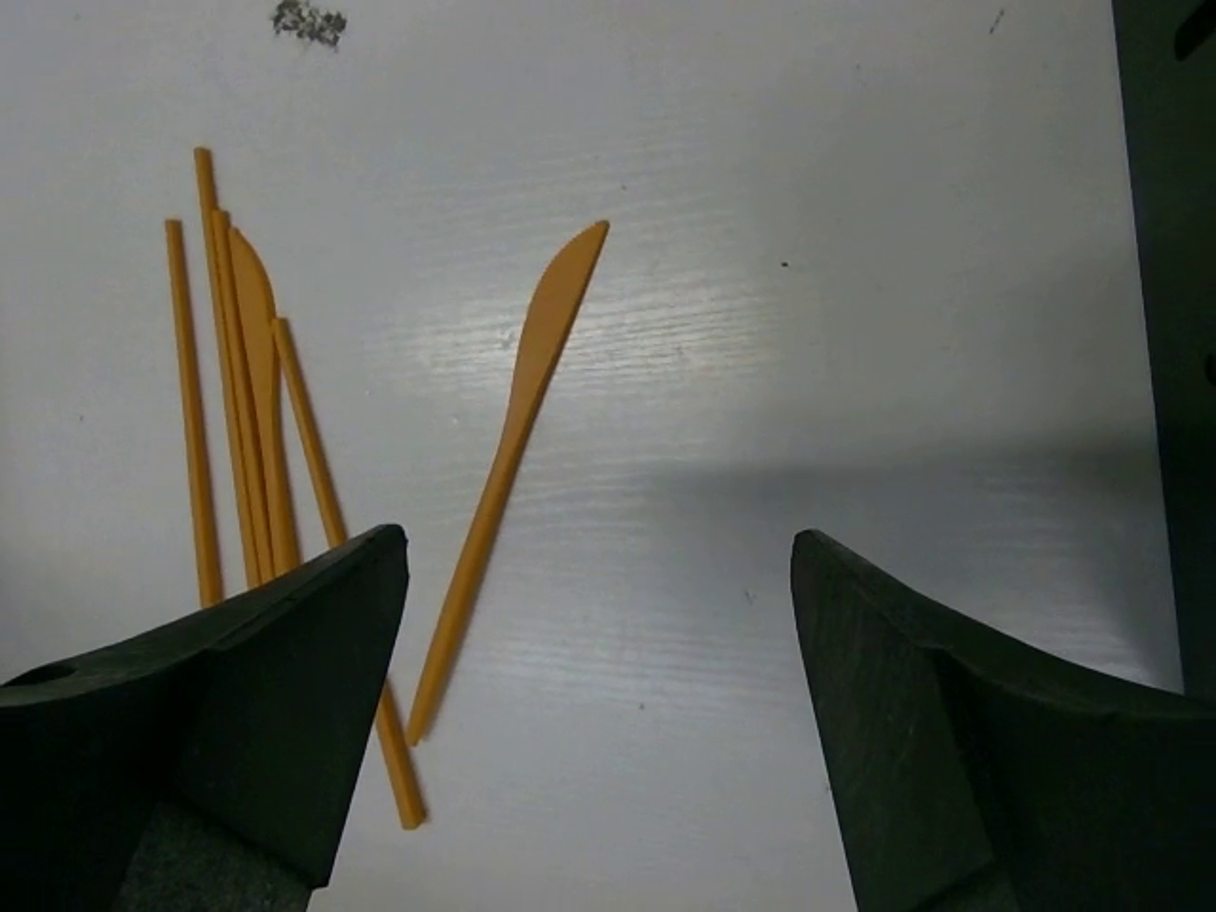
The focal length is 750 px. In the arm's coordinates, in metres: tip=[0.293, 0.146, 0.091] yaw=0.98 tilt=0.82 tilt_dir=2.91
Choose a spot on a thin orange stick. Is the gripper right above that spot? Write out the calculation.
Thin orange stick: at (403, 779)
Spot straight below the gripper: (697, 487)
Error right in the picture: about -0.106 m
Error up in the picture: about -0.112 m
Picture right, in the arm's axes = (cos(yaw), sin(yaw)) = (cos(0.98), sin(0.98)) = (0.557, 0.830)
Picture up, in the arm's axes = (-sin(yaw), cos(yaw)) = (-0.830, 0.557)
Move = error right * picture right + error up * picture up = -0.106 * (0.557, 0.830) + (-0.112) * (-0.830, 0.557) = (0.034, -0.150) m
New position = tip + move = (0.293, 0.146) + (0.034, -0.150) = (0.327, -0.004) m
Distance to move = sqrt(0.034^2 + (-0.150)^2) = 0.154 m
Lined up (within 0.02 m)? 0.154 >= 0.02, so no
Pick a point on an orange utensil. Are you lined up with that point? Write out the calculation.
Orange utensil: at (559, 293)
Spot straight below the gripper: (697, 487)
Error right in the picture: about -0.043 m
Error up in the picture: about 0.057 m
Picture right, in the arm's axes = (cos(yaw), sin(yaw)) = (cos(0.98), sin(0.98)) = (0.557, 0.830)
Picture up, in the arm's axes = (-sin(yaw), cos(yaw)) = (-0.830, 0.557)
Move = error right * picture right + error up * picture up = -0.043 * (0.557, 0.830) + 0.057 * (-0.830, 0.557) = (-0.071, -0.004) m
New position = tip + move = (0.293, 0.146) + (-0.071, -0.004) = (0.222, 0.142) m
Distance to move = sqrt((-0.071)^2 + (-0.004)^2) = 0.071 m
Lined up (within 0.02 m)? 0.071 >= 0.02, so no
